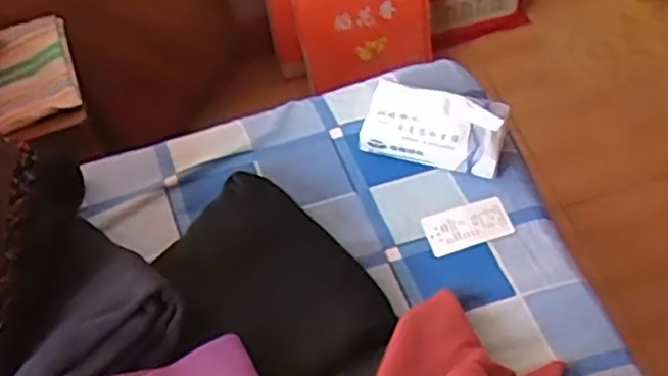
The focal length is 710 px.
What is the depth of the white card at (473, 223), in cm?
89.4
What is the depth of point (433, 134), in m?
0.885
